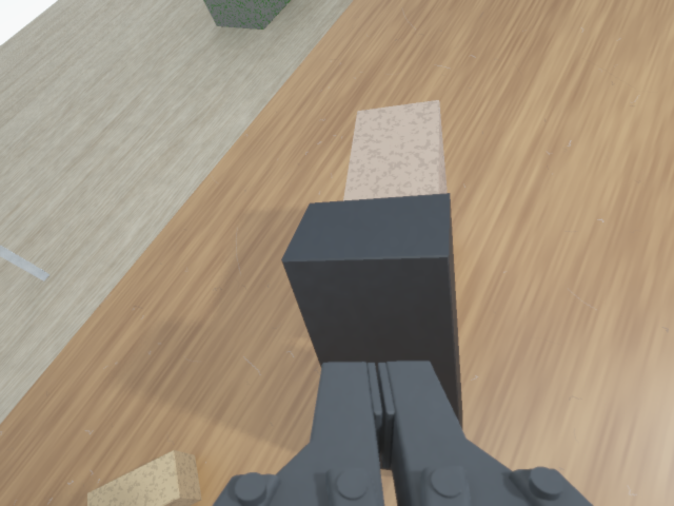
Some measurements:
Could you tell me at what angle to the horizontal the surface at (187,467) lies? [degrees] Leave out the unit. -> 90
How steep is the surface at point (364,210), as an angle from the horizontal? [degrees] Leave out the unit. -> 20
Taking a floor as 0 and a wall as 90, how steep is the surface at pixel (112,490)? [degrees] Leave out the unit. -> 0
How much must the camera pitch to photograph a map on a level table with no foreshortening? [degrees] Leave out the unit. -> 36
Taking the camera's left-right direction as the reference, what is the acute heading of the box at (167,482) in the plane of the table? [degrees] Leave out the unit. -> 22
